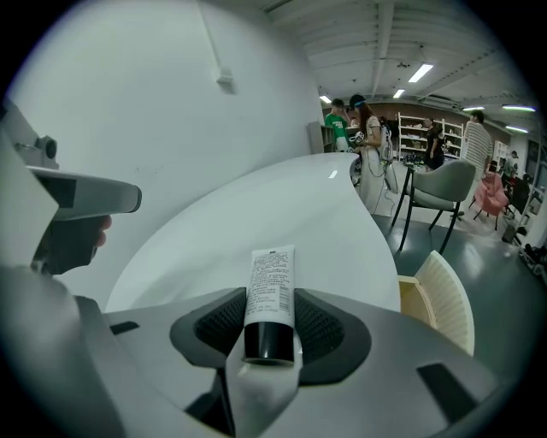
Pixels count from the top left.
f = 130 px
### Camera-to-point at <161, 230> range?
349 mm.

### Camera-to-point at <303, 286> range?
121 mm.

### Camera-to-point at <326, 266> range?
133 mm.

